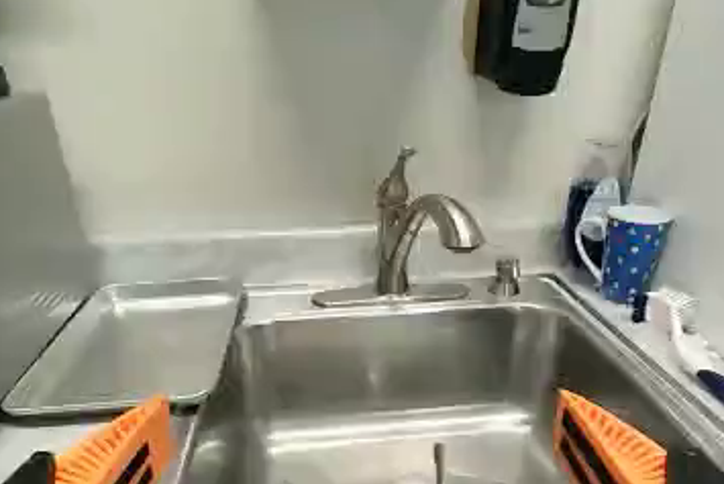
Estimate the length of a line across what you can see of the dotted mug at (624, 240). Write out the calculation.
Real size: about 10.5 cm
Edges: (606, 221), (654, 272)
Size in the image = sqrt((654 - 606)^2 + (272 - 221)^2) = 70 px
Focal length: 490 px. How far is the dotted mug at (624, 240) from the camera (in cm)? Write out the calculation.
Distance = focal length * real size / size in the image = 490 * 10.5 / 70 = 73.5 cm
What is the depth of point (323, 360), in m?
0.789
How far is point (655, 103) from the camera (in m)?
0.762
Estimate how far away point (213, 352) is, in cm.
66.8
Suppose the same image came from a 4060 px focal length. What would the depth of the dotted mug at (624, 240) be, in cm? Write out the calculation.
Distance = focal length * real size / size in the image = 4060 * 10.5 / 70 = 609.0 cm
